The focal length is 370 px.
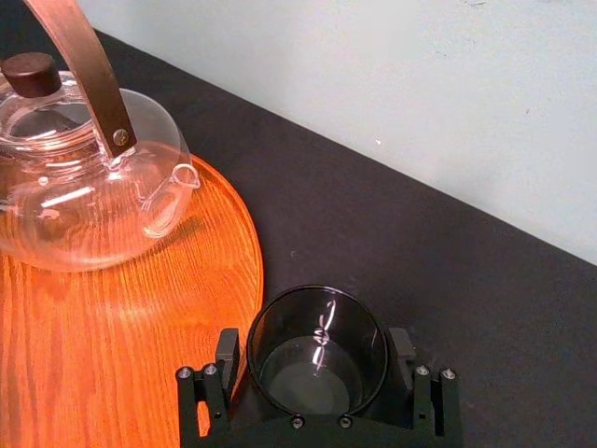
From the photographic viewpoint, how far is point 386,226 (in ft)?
0.982

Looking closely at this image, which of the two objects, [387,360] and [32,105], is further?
[32,105]

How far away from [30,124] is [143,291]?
4.79 inches

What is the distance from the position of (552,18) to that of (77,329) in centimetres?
34.3

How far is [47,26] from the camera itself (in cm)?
15.7

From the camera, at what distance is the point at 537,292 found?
10.25 inches

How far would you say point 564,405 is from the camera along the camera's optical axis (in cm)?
21.0

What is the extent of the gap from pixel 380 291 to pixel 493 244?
10.7 cm

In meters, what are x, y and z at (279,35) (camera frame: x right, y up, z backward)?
(-0.020, 0.181, -0.341)

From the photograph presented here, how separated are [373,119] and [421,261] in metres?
0.138

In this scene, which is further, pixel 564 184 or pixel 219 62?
pixel 219 62

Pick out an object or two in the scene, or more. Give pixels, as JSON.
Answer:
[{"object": "glass", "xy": [317, 348]}]

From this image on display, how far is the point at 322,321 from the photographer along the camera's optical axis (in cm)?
20.6

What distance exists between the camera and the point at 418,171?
1.102 ft

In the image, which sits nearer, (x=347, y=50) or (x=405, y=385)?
(x=405, y=385)

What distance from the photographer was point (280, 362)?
204 mm

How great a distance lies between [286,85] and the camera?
14.64 inches

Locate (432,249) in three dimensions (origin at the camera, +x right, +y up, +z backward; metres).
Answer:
(0.102, -0.015, -0.284)
